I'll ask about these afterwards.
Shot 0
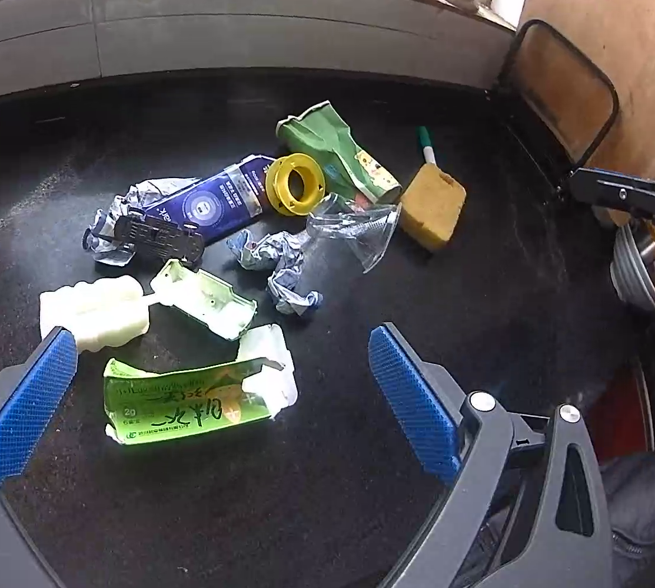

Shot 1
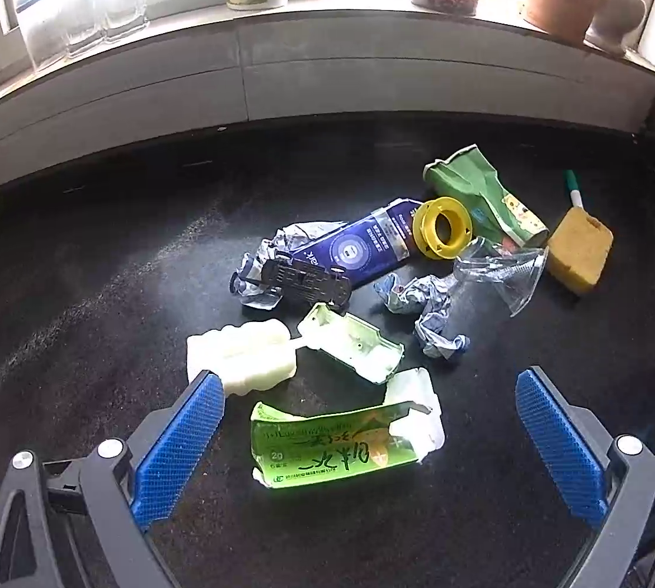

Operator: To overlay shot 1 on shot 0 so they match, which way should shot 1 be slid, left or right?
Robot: left
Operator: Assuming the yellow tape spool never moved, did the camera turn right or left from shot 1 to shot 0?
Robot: right
